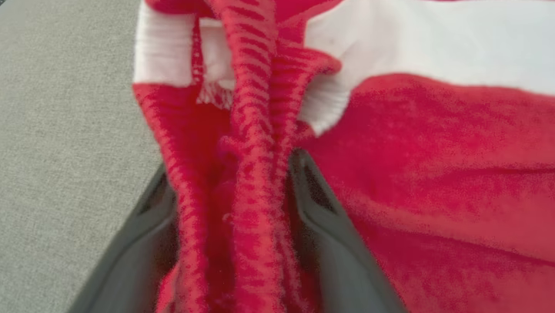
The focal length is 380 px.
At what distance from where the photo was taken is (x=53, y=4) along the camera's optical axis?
0.367 meters

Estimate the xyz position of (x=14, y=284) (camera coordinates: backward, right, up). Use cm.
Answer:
(-22.2, -16.5, -8.2)

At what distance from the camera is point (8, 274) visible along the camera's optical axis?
8.93 inches

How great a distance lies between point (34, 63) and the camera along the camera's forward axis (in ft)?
1.062

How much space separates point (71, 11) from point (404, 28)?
32.2 centimetres

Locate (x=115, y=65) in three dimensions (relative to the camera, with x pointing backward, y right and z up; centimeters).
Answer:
(-26.8, -12.1, 6.8)

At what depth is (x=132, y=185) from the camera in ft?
0.698

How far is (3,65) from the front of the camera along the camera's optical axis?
0.353 meters

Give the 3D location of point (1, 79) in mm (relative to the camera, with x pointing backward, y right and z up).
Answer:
(-339, -275, 76)

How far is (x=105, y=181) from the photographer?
222 mm

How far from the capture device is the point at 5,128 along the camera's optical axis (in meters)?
0.295

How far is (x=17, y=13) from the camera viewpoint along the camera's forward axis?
0.405m

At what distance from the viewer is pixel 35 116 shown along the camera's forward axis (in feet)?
0.928
